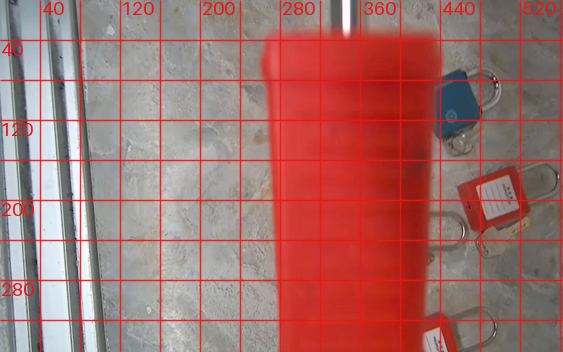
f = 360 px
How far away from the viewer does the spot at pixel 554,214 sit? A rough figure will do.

11 inches

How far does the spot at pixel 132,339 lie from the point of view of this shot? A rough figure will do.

12 inches

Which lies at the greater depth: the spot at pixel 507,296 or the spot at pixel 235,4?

the spot at pixel 235,4

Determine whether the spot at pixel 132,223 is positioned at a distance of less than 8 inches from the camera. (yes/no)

no

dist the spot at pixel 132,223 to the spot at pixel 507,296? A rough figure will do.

13 inches

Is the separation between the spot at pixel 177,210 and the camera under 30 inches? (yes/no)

yes

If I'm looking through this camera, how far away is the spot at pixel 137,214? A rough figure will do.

12 inches

